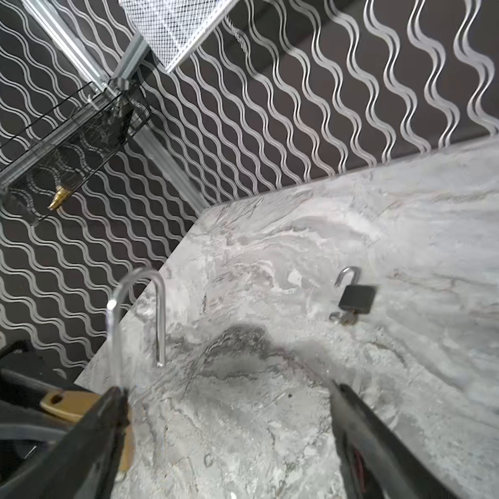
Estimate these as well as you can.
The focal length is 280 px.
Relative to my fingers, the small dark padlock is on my right.
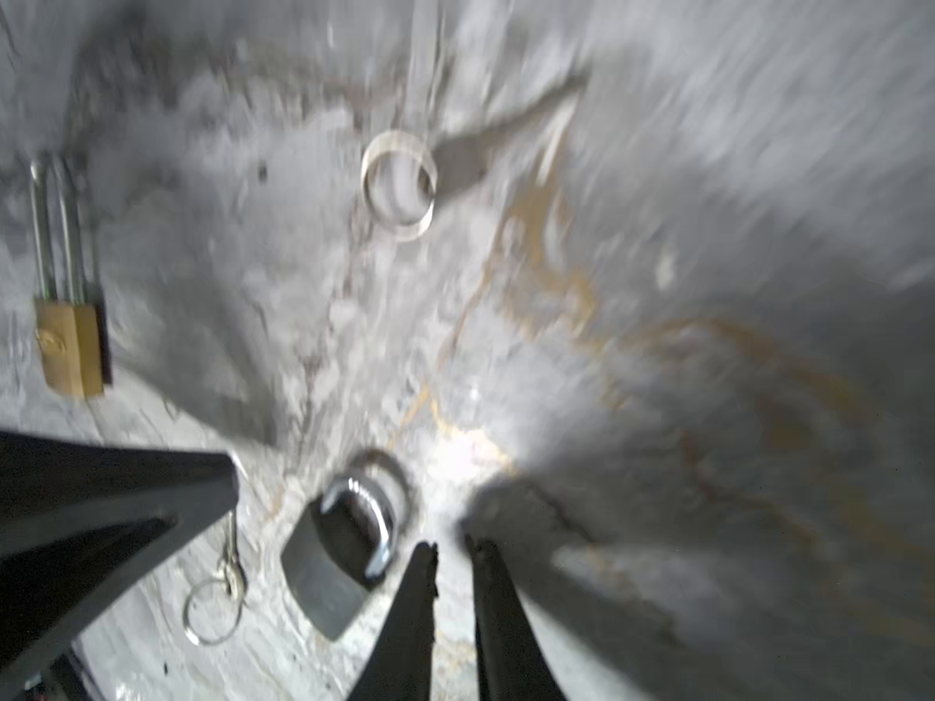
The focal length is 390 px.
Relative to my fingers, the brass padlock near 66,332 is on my left.
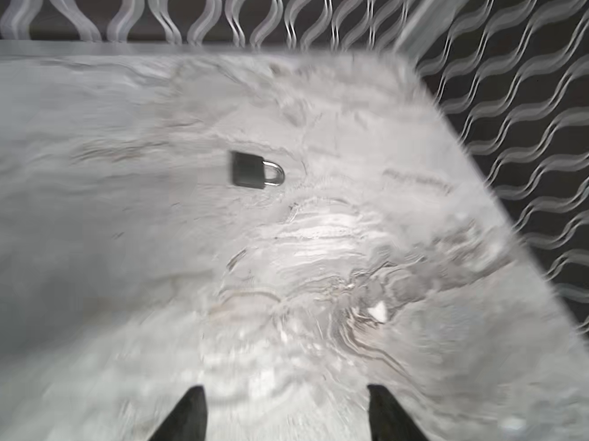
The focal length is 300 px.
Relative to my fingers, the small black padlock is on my left.
